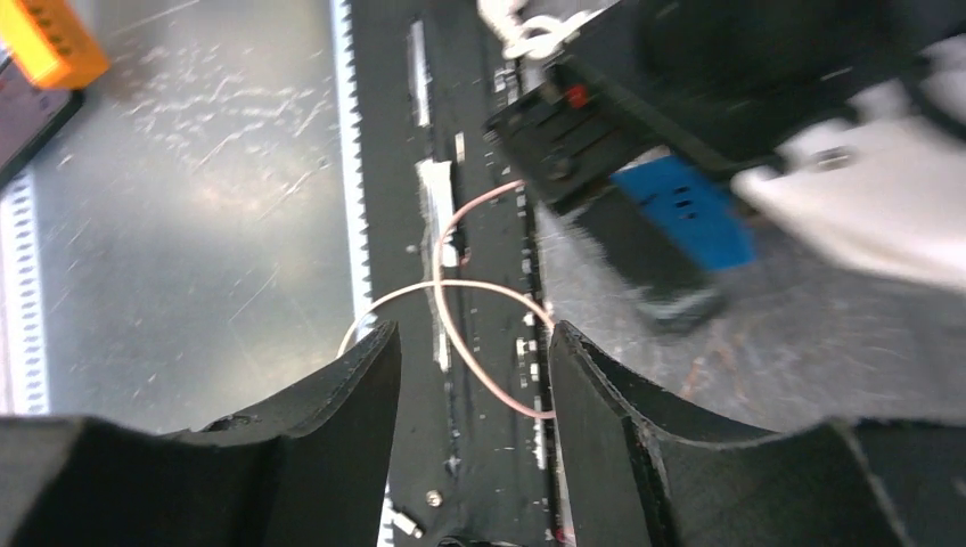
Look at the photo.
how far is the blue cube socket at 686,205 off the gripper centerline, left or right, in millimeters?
Right 96 millimeters
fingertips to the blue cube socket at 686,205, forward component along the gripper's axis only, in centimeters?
Approx. 8.6 centimeters
